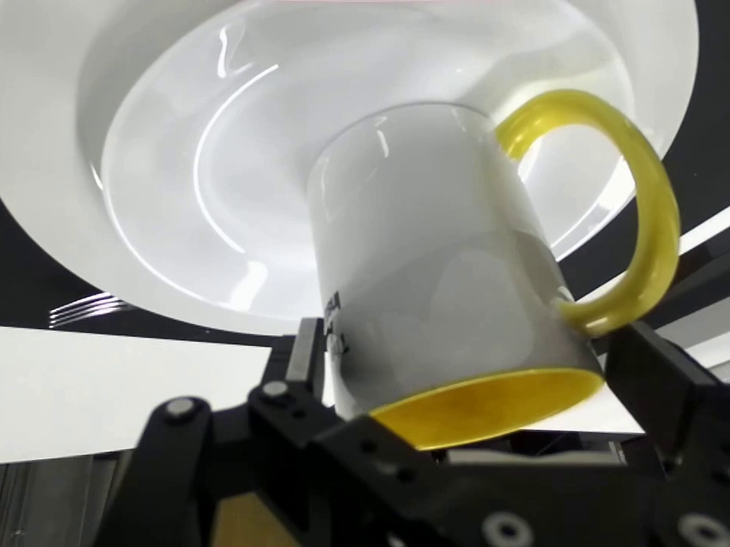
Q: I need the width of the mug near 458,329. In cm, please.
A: About 10.6 cm
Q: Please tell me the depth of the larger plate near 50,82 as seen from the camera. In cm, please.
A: About 14.2 cm
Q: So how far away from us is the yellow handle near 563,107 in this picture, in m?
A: About 0.164 m
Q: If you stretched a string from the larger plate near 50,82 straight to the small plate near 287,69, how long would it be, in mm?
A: About 64 mm
